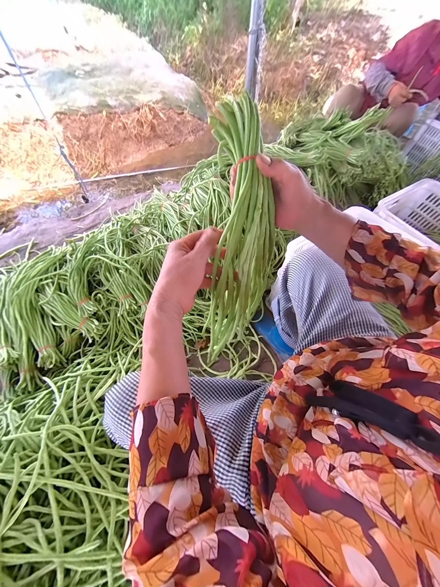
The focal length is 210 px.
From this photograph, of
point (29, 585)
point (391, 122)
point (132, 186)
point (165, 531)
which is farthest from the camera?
point (132, 186)

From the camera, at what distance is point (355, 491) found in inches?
5.62

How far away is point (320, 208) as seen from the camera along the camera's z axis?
28.5 centimetres

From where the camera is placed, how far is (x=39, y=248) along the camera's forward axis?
1015 mm

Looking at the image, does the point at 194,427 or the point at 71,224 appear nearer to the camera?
the point at 194,427

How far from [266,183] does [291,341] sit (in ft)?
1.614

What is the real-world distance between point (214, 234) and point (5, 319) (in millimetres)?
886

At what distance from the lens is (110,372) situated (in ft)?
2.185

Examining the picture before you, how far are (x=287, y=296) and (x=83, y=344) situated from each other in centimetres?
69.7

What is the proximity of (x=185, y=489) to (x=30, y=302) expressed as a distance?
0.840m

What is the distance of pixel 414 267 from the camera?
0.889 ft

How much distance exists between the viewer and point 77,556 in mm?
406

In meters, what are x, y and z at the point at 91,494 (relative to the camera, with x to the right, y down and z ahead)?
(-0.298, 0.464, 0.487)

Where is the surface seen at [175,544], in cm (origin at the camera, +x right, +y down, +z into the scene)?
(-3.2, 17.9, 15.0)

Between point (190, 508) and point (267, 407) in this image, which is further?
point (267, 407)

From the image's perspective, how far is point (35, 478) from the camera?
18.22 inches

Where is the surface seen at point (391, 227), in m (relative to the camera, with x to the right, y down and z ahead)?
(0.614, -0.236, 0.752)

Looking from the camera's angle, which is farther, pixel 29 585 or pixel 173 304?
pixel 29 585

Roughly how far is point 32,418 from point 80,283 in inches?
15.55

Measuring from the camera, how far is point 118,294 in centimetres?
73.2

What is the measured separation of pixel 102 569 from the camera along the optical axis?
0.433m

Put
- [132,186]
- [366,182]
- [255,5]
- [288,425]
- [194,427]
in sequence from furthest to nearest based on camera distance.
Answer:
[132,186] → [255,5] → [366,182] → [288,425] → [194,427]

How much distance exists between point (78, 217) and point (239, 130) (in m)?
1.277
